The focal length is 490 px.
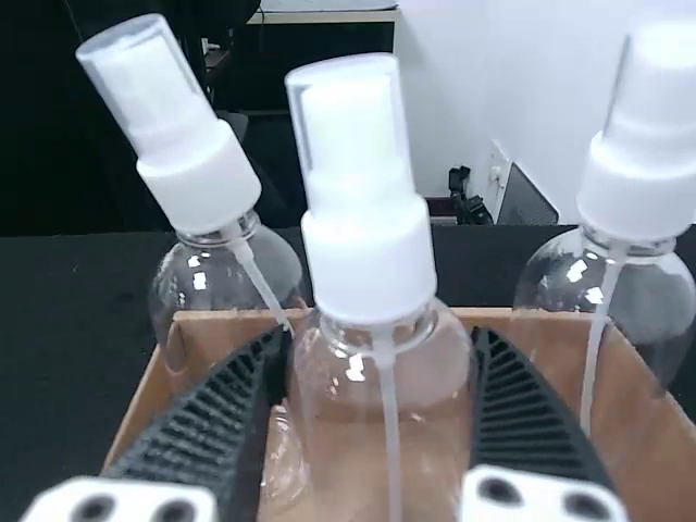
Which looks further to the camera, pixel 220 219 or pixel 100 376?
pixel 100 376

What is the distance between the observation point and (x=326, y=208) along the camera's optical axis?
0.096 metres

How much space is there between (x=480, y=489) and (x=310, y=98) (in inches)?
2.79

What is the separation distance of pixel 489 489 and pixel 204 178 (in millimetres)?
86

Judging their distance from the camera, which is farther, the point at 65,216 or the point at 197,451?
the point at 65,216

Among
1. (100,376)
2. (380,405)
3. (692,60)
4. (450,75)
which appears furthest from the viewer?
(450,75)

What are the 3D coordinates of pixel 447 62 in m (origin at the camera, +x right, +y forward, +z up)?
(0.250, 1.177, 0.463)

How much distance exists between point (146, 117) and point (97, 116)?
48.8 cm

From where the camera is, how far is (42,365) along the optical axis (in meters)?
0.209

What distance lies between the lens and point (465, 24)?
1.094 metres

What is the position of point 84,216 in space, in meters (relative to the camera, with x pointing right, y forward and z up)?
(-0.299, 0.572, 0.046)

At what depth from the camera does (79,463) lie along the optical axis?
174mm

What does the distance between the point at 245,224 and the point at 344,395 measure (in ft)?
0.165

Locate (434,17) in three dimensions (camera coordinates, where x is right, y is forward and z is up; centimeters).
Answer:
(21.4, 115.3, 55.7)

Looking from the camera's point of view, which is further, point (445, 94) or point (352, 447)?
point (445, 94)

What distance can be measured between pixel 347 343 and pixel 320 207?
3.2 cm

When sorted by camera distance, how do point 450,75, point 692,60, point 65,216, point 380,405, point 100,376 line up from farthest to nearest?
1. point 450,75
2. point 65,216
3. point 100,376
4. point 380,405
5. point 692,60

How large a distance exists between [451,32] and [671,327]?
115.7 cm

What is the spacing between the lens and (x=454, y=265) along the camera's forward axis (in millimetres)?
282

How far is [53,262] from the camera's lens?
265 mm

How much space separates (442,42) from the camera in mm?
1168

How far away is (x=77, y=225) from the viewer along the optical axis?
574 millimetres

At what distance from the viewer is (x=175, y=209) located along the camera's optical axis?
11.8cm
